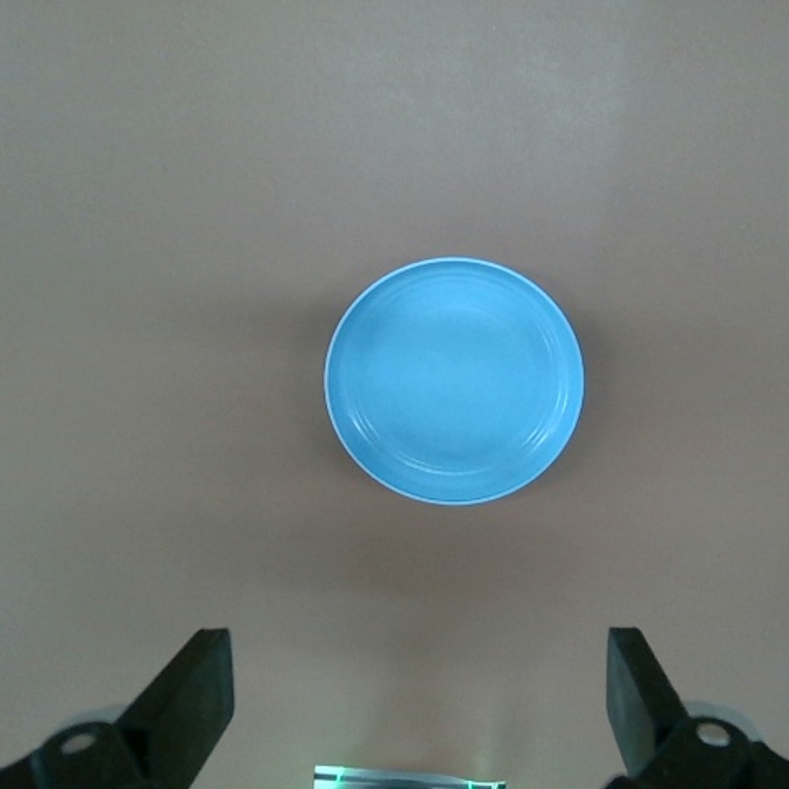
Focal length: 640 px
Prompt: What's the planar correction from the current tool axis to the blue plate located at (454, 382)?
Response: right by 0.4 centimetres / up by 4.7 centimetres

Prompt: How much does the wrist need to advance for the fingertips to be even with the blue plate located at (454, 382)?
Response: 34.6 centimetres

